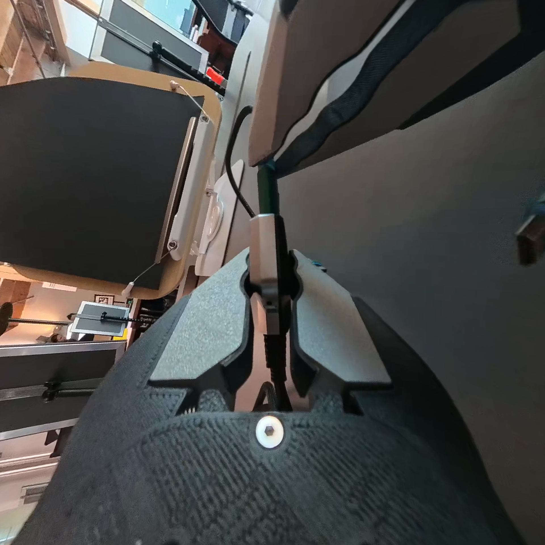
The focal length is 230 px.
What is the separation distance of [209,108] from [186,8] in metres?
6.191

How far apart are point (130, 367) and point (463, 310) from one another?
0.468 ft

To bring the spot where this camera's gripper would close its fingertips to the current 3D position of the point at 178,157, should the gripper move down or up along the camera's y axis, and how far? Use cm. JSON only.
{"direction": "up", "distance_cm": 14.6}

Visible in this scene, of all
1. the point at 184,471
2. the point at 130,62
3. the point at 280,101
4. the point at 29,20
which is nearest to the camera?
the point at 184,471

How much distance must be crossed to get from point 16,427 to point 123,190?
2.366ft

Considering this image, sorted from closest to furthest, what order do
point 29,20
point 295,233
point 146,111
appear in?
point 295,233 → point 146,111 → point 29,20

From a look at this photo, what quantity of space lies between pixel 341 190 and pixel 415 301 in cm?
11.3

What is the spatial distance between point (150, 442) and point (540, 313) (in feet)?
0.463

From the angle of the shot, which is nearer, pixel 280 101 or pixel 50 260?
pixel 280 101

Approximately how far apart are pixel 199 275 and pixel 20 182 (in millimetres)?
301

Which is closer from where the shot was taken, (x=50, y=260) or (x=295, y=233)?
(x=295, y=233)

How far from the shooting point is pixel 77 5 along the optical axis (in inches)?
156.58

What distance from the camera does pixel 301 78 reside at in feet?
0.267

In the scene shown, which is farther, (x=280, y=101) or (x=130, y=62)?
(x=130, y=62)

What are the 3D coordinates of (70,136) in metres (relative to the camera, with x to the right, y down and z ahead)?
(-0.292, -0.196, 0.330)

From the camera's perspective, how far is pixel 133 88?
1.093 feet

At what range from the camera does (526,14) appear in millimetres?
69

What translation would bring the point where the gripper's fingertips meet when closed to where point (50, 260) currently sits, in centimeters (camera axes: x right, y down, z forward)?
(-29.2, -0.1, 14.9)

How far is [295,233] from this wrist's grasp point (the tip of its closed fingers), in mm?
96

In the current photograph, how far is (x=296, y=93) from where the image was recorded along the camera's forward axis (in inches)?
3.39

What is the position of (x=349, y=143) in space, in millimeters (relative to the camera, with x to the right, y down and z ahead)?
(36, -60, 107)

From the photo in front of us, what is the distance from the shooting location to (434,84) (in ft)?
0.280

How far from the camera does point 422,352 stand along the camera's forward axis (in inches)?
4.82

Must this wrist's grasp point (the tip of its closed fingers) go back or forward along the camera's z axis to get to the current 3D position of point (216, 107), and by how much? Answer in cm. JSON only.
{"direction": "forward", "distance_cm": 19.4}

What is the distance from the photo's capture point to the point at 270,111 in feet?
0.308

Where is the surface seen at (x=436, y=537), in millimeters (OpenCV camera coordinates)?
(27, 43, 37)

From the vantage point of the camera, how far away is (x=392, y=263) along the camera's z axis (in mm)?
147
